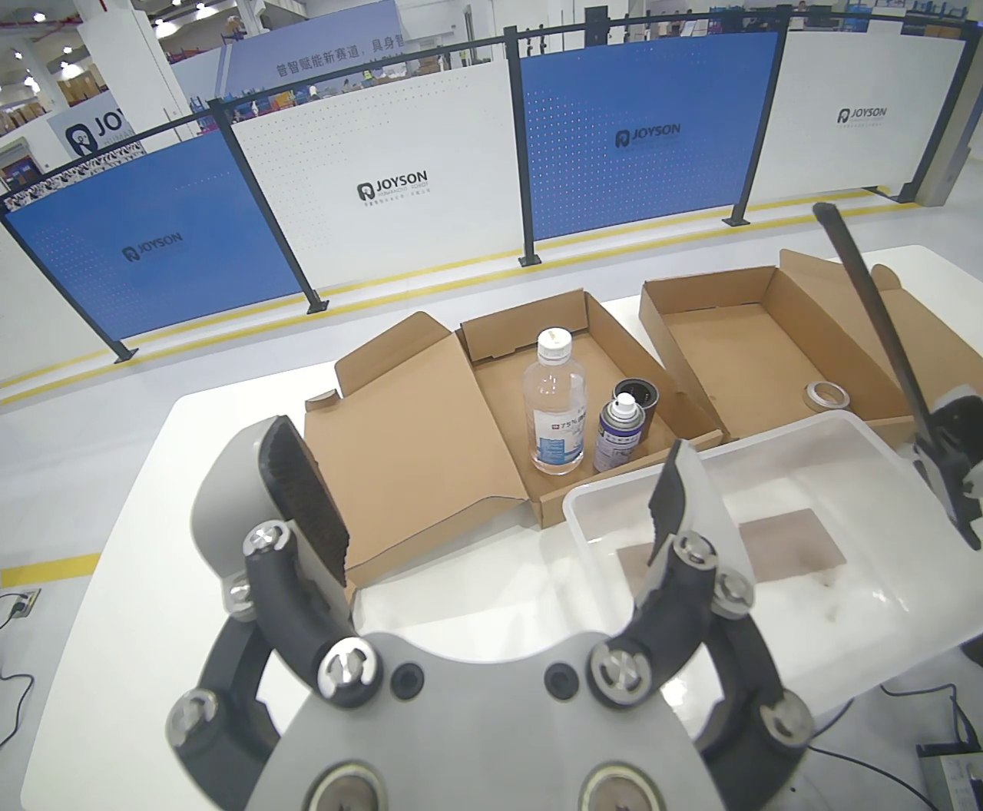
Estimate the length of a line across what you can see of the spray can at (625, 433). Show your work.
Actual size ~ 4.2 cm
Opposite edges: (599, 430), (641, 436)
Apparent size = sqrt((641 - 599)**2 + (436 - 430)**2) = 42 px
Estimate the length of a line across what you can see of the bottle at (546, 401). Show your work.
Actual size ~ 6.0 cm
Opposite edges: (525, 404), (586, 398)
Apparent size = sqrt((586 - 525)**2 + (404 - 398)**2) = 61 px
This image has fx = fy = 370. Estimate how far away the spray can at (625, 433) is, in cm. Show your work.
Distance = focal length * actual size / apparent size = 370 * 4.2 / 42 = 37.0 cm
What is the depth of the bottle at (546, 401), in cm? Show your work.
Distance = focal length * actual size / apparent size = 370 * 6.0 / 61 = 36.4 cm
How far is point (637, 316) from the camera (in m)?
0.614
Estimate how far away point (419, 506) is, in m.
0.401
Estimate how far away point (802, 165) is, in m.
2.220
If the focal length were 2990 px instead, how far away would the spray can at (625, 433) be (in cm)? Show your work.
Distance = focal length * actual size / apparent size = 2990 * 4.2 / 42 = 299.0 cm
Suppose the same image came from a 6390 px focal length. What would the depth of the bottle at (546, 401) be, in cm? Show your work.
Distance = focal length * actual size / apparent size = 6390 * 6.0 / 61 = 628.5 cm
